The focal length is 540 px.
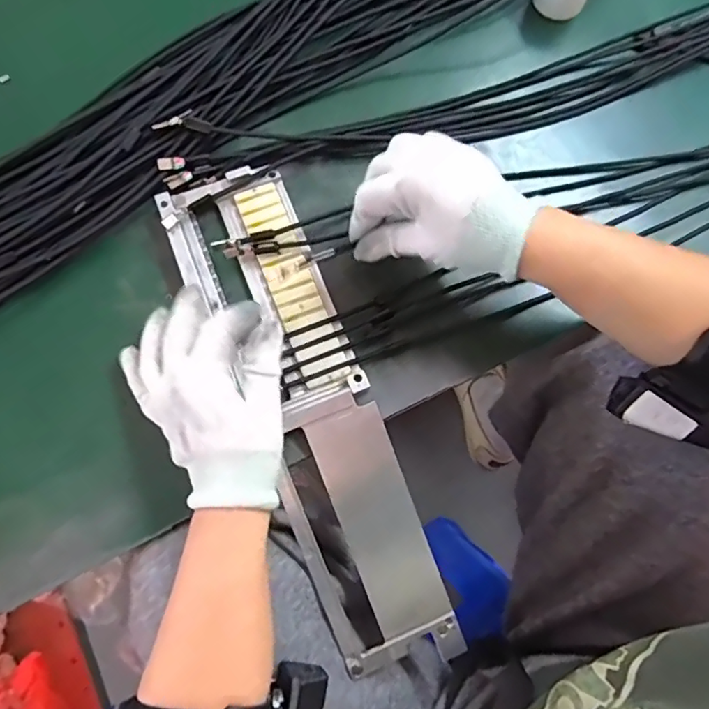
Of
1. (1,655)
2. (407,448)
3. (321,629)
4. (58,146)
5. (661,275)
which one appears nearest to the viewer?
(661,275)

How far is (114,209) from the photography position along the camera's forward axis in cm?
42.2

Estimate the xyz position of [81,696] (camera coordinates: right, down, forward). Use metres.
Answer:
(-0.318, 0.398, 0.625)

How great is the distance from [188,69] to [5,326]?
0.252m

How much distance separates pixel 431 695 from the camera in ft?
1.447

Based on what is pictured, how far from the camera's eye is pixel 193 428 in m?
0.329

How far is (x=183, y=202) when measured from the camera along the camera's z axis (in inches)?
16.74

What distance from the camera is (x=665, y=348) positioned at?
1.125ft

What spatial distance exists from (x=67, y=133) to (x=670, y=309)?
475 millimetres

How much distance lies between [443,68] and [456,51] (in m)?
0.017

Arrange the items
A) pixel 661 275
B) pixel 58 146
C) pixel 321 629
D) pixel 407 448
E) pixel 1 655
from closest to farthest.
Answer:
pixel 661 275 < pixel 321 629 < pixel 58 146 < pixel 1 655 < pixel 407 448

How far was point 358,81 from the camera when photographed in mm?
484

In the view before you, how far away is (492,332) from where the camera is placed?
0.424 m

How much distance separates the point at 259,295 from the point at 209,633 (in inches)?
9.14

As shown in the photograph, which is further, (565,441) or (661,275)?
(565,441)

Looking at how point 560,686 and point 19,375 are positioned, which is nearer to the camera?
point 560,686

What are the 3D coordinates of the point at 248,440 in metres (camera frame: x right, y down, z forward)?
(-0.066, 0.054, 0.333)

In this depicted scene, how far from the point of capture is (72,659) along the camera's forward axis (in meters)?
0.644

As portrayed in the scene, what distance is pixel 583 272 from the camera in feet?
1.105

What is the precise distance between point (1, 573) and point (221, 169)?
1.093ft

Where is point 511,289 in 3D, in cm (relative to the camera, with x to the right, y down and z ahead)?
(11.7, -4.8, 40.0)

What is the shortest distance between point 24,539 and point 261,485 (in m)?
0.176

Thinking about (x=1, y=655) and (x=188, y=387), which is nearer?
(x=188, y=387)
